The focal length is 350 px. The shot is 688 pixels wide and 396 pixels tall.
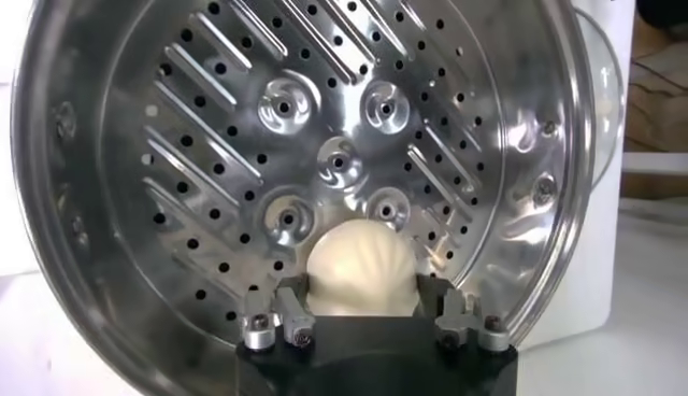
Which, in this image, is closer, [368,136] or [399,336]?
[399,336]

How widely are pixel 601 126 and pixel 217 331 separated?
574mm

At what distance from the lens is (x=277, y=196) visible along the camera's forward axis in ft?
0.76

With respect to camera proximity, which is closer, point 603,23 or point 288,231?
point 288,231

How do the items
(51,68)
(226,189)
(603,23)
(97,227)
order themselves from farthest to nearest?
(603,23)
(226,189)
(97,227)
(51,68)

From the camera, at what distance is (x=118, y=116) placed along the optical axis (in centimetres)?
18.8

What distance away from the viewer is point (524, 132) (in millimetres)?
266

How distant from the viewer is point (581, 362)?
48.4cm

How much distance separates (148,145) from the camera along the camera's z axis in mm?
202

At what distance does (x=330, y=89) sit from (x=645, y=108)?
73.87 inches

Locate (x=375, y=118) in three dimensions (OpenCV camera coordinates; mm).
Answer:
(20, -57, 248)

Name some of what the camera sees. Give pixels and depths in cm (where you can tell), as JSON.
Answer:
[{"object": "baozi", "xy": [360, 271]}, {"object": "tray", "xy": [237, 118], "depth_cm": 21.7}]

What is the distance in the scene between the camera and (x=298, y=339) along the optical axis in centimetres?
14.3

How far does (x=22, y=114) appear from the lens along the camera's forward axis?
12.5cm

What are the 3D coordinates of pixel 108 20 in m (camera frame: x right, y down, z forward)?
(-0.115, -0.086, 0.167)

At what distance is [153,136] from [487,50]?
9.50 inches

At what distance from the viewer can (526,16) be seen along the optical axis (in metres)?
0.22

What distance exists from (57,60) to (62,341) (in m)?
0.31
